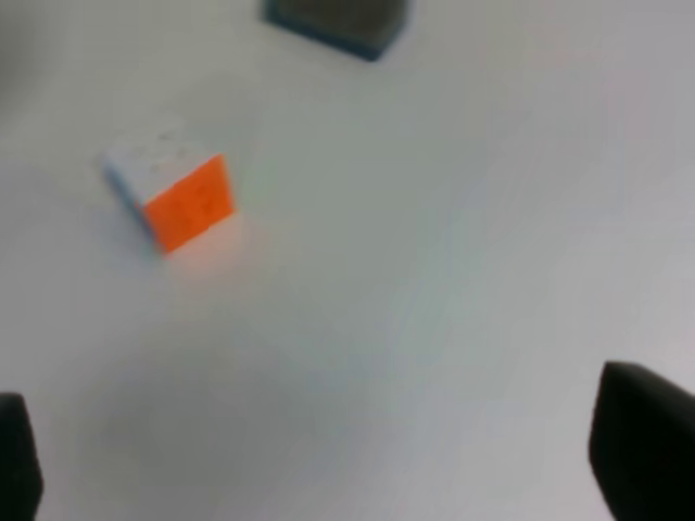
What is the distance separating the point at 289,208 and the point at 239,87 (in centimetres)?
10.4

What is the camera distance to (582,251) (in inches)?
14.06

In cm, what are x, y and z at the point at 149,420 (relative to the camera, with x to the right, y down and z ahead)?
(-10.1, 7.2, 33.1)

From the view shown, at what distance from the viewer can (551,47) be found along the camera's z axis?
43.0 cm

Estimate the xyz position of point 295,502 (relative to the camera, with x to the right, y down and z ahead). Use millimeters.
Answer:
(-27, 104, 306)

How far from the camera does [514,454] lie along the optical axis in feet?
1.009

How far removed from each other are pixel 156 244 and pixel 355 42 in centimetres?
18.5

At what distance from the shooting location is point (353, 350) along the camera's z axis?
338mm

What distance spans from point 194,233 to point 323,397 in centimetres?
12.1

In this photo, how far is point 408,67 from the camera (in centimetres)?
43.1

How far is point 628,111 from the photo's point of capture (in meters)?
0.400

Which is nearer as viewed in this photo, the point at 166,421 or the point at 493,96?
the point at 166,421

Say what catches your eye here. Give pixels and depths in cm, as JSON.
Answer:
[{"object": "cube", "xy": [175, 200], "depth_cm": 34.1}, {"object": "eraser", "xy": [338, 22], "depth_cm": 44.5}]

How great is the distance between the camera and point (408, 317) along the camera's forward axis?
0.345 m

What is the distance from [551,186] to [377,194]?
0.322 ft

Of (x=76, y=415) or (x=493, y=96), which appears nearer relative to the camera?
(x=76, y=415)

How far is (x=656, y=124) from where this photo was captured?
1.294 feet
